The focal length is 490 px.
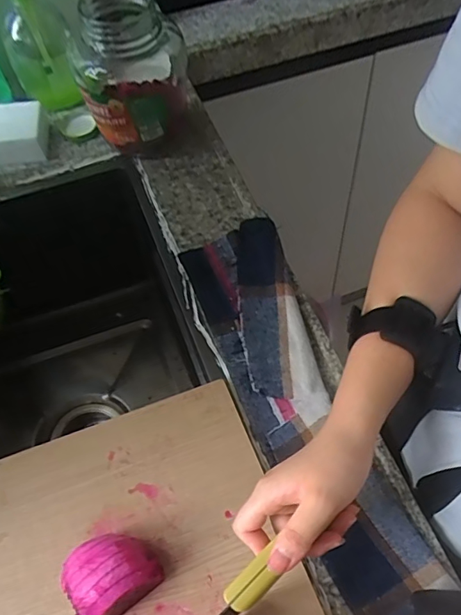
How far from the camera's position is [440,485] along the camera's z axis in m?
0.363

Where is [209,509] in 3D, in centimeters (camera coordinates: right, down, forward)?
(-1.9, 17.6, 39.8)

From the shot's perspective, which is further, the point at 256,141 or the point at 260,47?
the point at 256,141

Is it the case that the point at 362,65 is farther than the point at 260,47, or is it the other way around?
the point at 362,65

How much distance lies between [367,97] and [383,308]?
0.815m

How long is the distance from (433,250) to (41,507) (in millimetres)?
380

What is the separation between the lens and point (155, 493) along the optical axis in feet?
1.350

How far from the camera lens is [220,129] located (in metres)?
0.948

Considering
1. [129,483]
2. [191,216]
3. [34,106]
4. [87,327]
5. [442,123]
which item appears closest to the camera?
[442,123]

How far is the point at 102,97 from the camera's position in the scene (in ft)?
2.075

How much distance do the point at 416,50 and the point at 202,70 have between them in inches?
17.62

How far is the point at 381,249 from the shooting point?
38.8 centimetres

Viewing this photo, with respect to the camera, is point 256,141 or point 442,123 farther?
point 256,141

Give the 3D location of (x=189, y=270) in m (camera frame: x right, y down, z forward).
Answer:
(-0.043, -0.031, 0.570)

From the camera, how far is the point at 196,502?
403 millimetres

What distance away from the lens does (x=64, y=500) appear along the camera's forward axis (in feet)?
1.360

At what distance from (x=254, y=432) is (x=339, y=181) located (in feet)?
2.793

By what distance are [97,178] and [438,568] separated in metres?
0.590

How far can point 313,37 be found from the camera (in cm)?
88.2

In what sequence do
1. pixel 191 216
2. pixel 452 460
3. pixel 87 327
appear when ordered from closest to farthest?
pixel 452 460 → pixel 191 216 → pixel 87 327

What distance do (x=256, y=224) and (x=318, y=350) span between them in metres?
0.166

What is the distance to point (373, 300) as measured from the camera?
0.367 meters

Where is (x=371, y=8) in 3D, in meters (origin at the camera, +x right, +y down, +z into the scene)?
(0.222, -0.437, 0.880)
